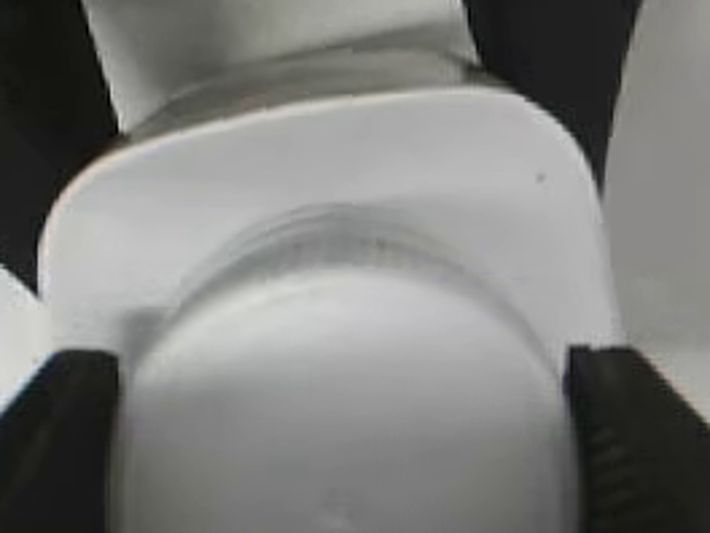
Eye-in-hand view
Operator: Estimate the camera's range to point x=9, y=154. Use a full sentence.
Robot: Along the camera's viewing axis, point x=9, y=154 is 148 mm out.
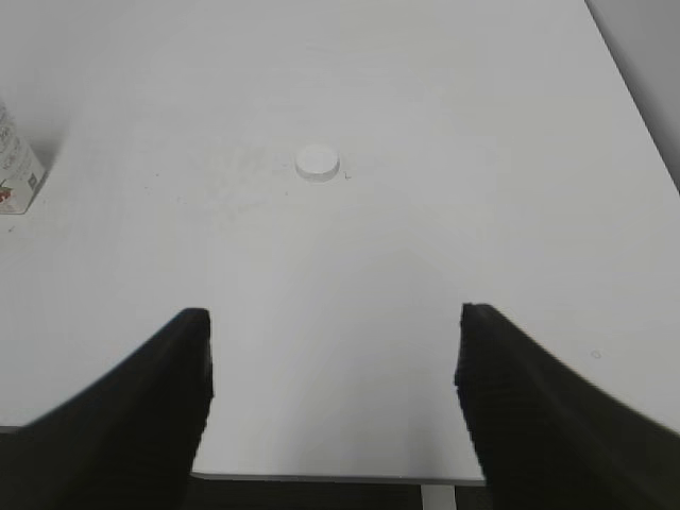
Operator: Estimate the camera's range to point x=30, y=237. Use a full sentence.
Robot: Along the camera's viewing axis, point x=30, y=237 is 420 mm out.
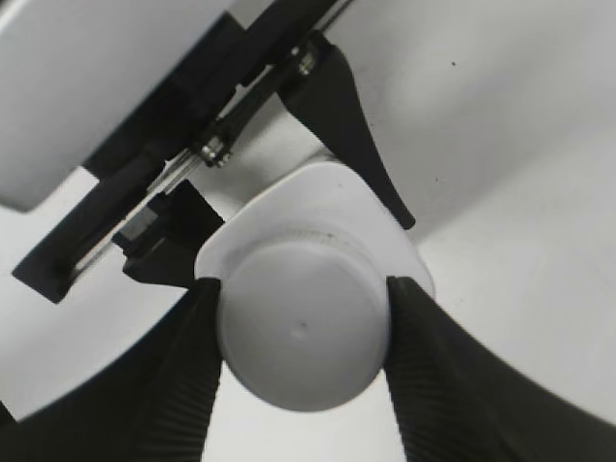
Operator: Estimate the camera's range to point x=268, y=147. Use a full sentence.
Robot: Along the camera's viewing axis, point x=268, y=147 is 224 mm out.
